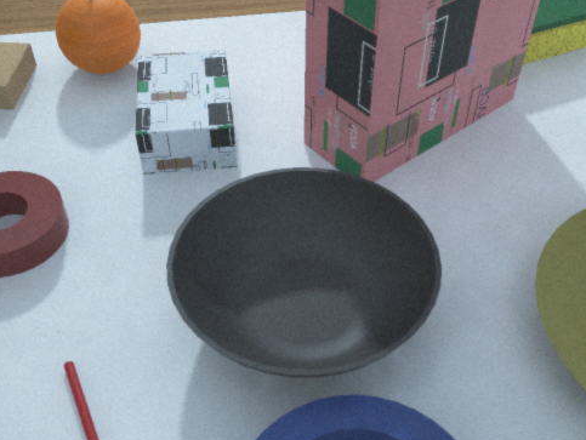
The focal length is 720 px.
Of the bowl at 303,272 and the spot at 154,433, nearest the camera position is the spot at 154,433.
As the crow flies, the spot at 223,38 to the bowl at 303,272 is 265 mm.
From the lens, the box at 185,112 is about 470 mm away.
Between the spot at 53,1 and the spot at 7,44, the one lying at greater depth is the spot at 53,1.
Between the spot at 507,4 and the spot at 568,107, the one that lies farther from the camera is the spot at 568,107.
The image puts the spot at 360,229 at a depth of 420 mm.
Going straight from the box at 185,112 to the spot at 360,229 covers 143 mm.
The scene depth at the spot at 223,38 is 598 mm.
